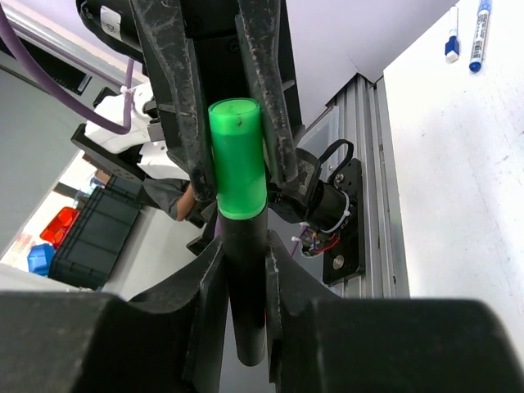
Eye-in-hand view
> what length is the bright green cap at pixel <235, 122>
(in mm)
around 38 mm
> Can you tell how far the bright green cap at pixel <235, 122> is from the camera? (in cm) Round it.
around 9 cm
